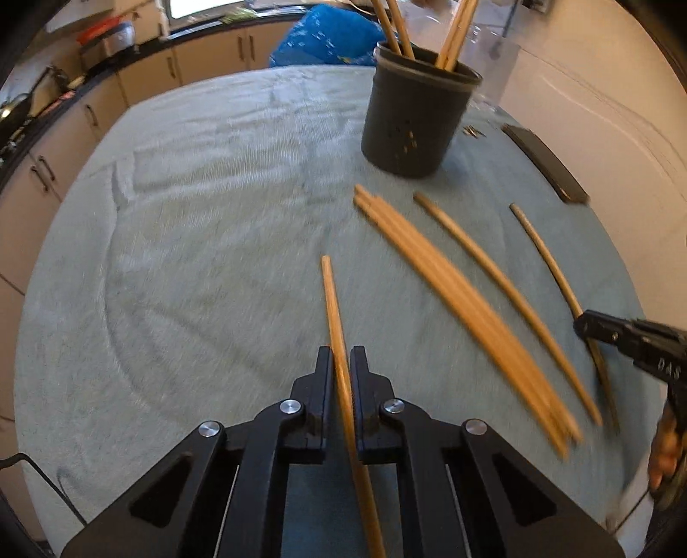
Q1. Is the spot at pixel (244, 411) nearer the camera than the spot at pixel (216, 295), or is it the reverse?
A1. The spot at pixel (244, 411)

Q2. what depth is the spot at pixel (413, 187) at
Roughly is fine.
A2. 20 centimetres

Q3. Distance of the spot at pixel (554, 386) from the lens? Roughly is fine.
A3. 13 centimetres

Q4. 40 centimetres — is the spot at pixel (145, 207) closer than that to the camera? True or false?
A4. True

